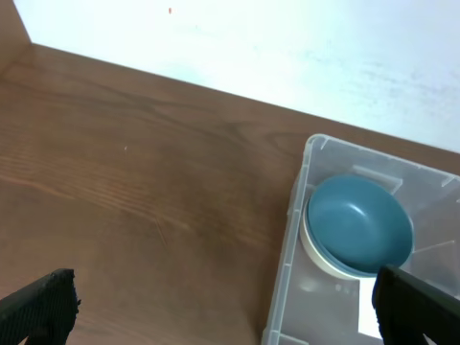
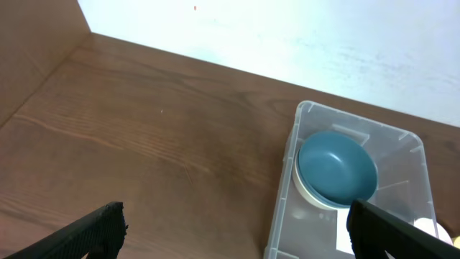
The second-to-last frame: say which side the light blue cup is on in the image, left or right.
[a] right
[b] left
a
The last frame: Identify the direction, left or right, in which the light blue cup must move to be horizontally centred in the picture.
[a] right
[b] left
b
